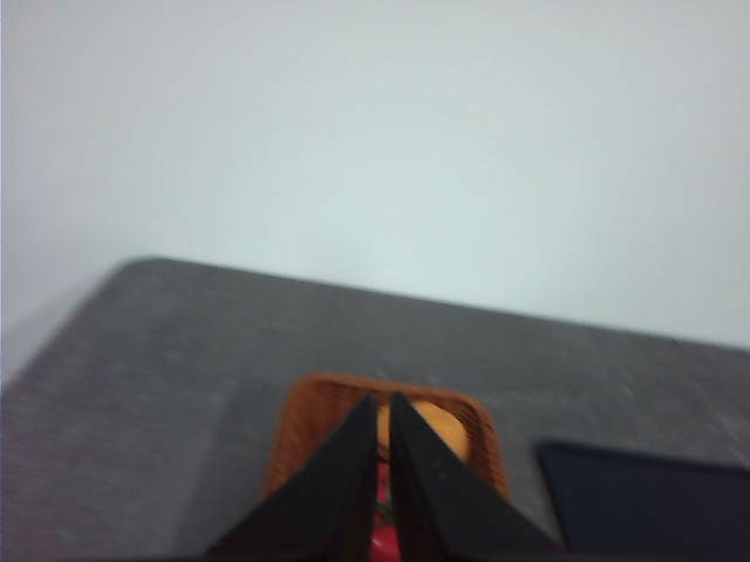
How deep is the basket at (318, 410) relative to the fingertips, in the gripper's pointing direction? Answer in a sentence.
To be level with the basket at (318, 410), the gripper must still advance 0.333m.

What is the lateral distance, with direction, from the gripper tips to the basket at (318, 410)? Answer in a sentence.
Centering the tool tip on the basket at (318, 410) calls for a sideways translation of 0.064m to the left.

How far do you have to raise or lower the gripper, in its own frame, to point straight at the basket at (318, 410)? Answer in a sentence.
Aligning the fingers with the basket at (318, 410), as seen in the wrist camera, takes a vertical move of 0.225m down.

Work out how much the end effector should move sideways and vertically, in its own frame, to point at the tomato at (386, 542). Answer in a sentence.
To line the gripper up with the tomato at (386, 542) in its own frame, it should move 0.001m to the right and 0.224m down.

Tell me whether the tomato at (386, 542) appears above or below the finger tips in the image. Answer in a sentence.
The tomato at (386, 542) appears below the finger tips in the image.

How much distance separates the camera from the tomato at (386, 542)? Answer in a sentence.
The camera depth at the tomato at (386, 542) is 0.365m.

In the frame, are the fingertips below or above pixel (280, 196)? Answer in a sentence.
The fingertips appear below pixel (280, 196) in the frame.

